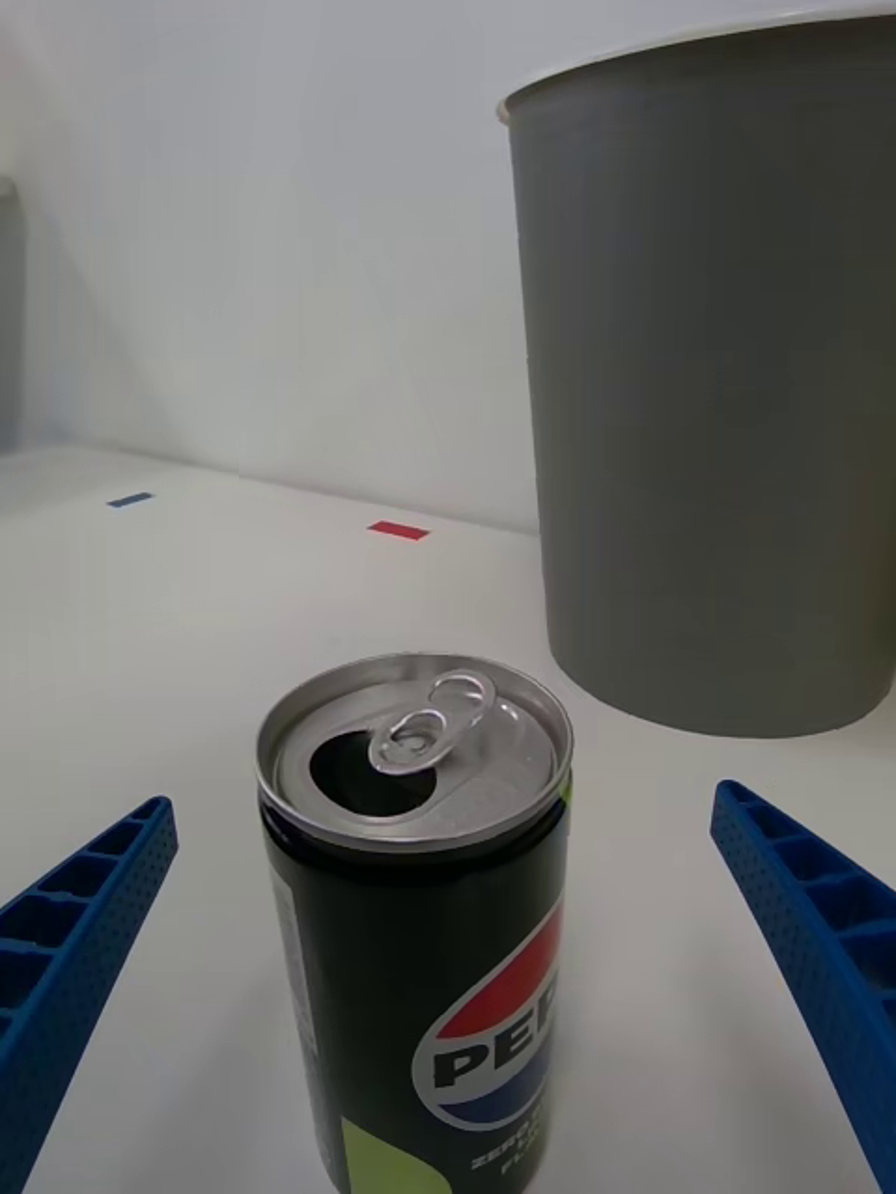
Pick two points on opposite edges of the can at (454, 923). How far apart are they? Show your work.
Real size ≈ 4.6 cm
Edge pixels: (279, 923), (560, 923)
Apparent size = 560 − 279 = 281 px
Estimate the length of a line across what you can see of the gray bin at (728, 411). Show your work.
Real size ≈ 22.6 cm
Edge pixels: (699, 38), (699, 732)
Apparent size = 732 − 38 = 694 px
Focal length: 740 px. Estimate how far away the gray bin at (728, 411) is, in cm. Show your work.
Depth = focal length × real size ÷ apparent size = 740 × 22.6 ÷ 694 = 24.1 cm
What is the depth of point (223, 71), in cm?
53.0
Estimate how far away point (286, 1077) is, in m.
0.171
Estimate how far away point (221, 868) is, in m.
0.233
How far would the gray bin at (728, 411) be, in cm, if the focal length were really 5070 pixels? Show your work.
Depth = focal length × real size ÷ apparent size = 5070 × 22.6 ÷ 694 = 165.1 cm
